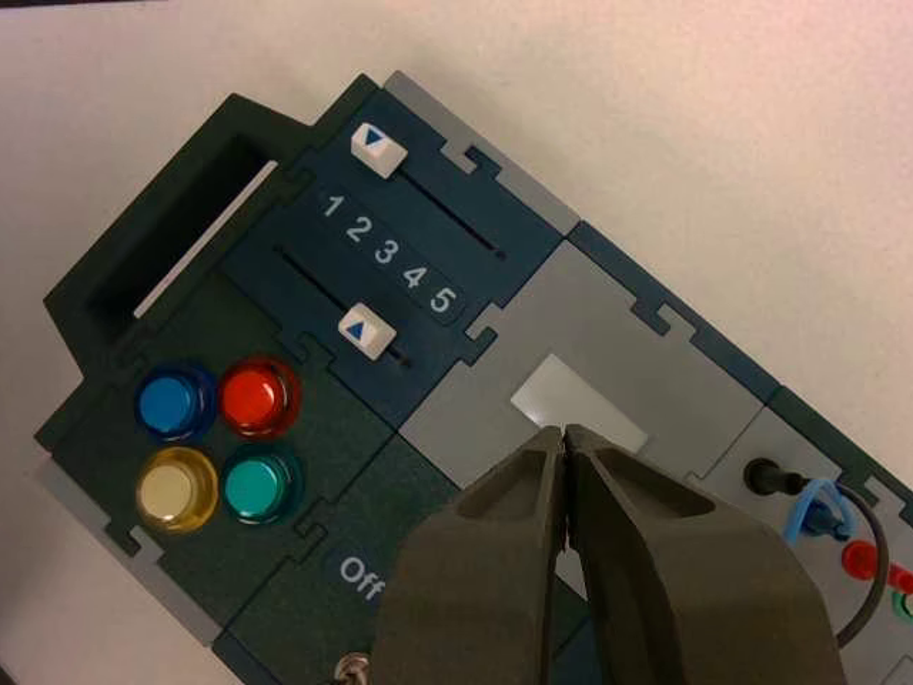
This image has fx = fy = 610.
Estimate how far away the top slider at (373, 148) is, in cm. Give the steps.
True size ≈ 2.0 cm
Opposite edges: (353, 133), (398, 166)
Apparent size = √((398 - 353)² + (166 - 133)²) = 56 px
Distance from the camera = focal length · true size / apparent size = 610 · 2.0 / 56 = 21.8 cm
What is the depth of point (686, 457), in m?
0.226
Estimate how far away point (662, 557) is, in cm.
7.8
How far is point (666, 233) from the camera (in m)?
0.321
